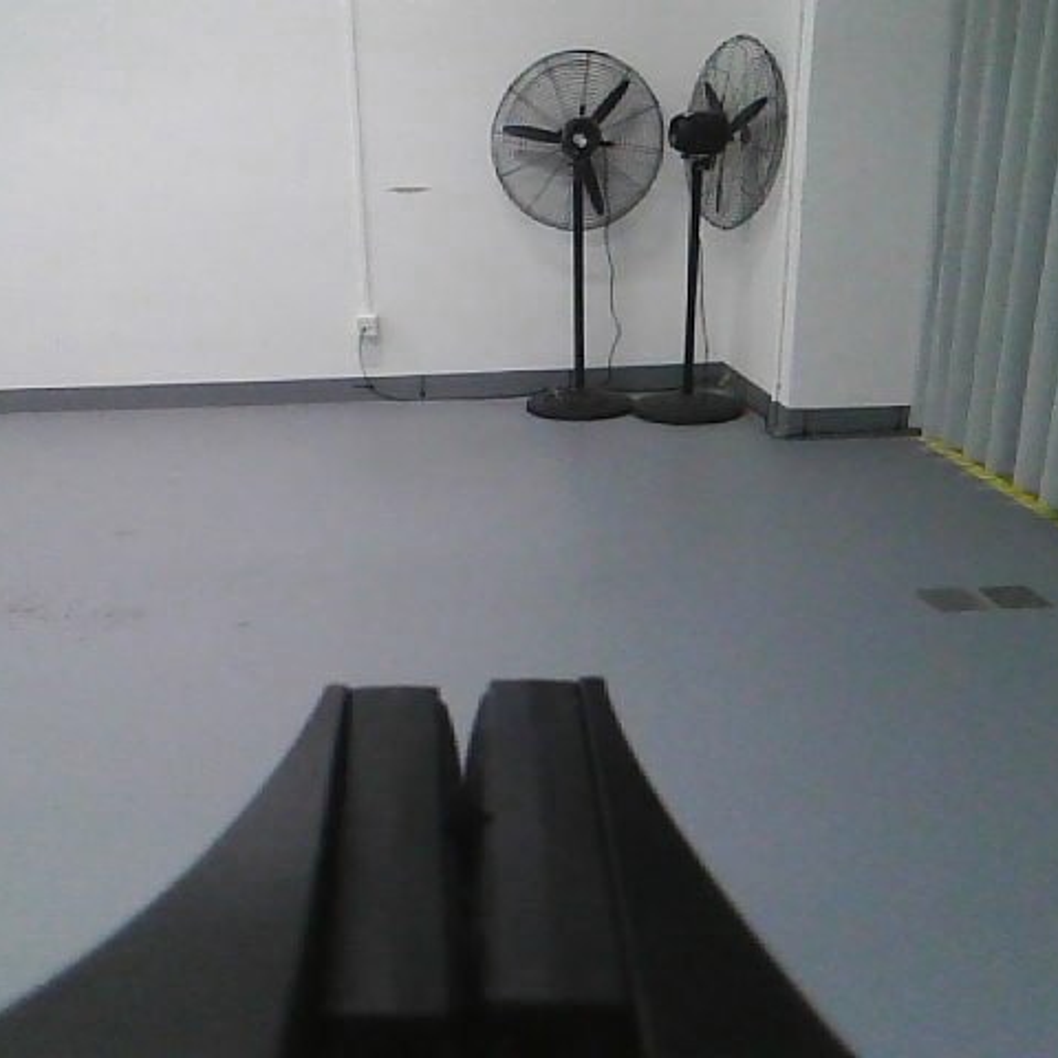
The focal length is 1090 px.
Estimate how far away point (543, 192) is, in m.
4.091
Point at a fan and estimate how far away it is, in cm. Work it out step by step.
Location: (576, 133)
Edge pixels: (576, 51), (576, 419)
Span in pixels = 419 - 51 = 368 px
True span ~ 133.9 cm
Distance = focal length * true span / span in pixels = 1090 * 133.9 / 368 = 396.6 cm
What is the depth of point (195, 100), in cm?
405.9
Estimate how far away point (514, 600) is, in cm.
248.3
